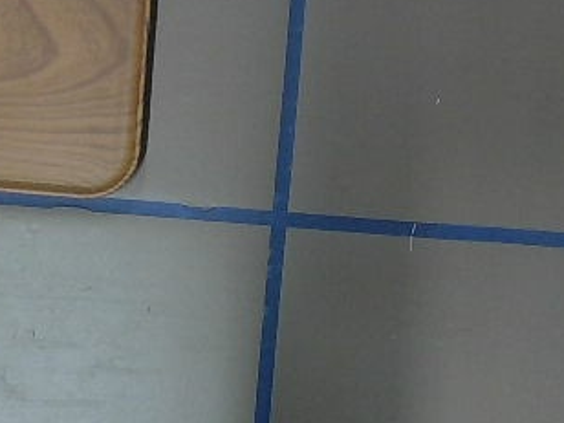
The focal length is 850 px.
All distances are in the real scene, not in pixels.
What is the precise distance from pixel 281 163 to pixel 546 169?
17.3 cm

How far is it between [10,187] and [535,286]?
0.346m

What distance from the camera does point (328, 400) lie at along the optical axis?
21.71 inches

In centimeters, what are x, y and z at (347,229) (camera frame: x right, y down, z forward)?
(4.2, 1.2, 55.3)

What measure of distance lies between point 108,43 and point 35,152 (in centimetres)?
8.4

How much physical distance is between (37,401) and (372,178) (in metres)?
0.260

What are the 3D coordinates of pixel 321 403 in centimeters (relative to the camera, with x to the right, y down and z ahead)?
(2.6, 12.6, 55.1)

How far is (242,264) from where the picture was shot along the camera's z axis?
0.546 meters

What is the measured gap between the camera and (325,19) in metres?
0.552

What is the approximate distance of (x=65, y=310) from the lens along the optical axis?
21.04 inches

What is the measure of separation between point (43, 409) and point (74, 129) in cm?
18.2

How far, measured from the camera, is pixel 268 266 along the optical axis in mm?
548

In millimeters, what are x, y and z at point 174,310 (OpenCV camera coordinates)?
(-69, 64, 542)

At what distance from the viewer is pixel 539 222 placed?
1.855 feet

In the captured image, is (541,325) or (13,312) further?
(541,325)

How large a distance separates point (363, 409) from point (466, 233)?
0.435ft

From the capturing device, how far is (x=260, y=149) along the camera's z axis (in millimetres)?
547

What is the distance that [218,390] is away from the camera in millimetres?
544

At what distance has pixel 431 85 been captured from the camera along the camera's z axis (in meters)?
0.559
